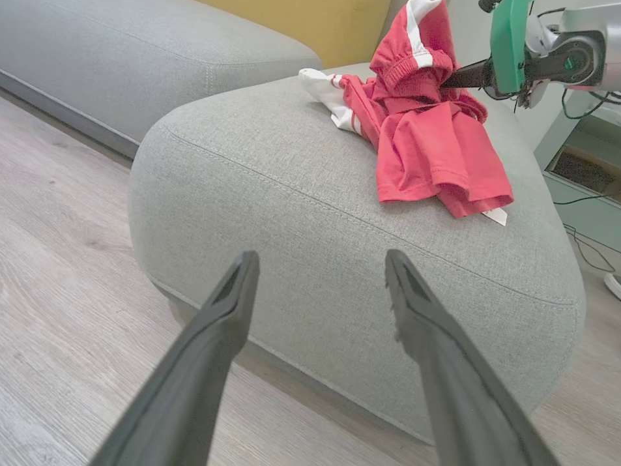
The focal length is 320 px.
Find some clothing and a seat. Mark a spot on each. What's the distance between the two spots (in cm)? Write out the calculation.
Clothing: pixel (430, 147), depth ≈ 30.9 cm
Seat: pixel (319, 193), depth ≈ 32.7 cm
Offset across the image ≈ 11.6 cm
Depth offset = 32.7 − 30.9 = 1.8 cm
Total distance = √(offset across the image² + depth offset²) = √(11.6² + 1.8²) = 11.7 cm
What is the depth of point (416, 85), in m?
0.36
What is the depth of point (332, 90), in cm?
39.9
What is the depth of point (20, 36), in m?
0.76
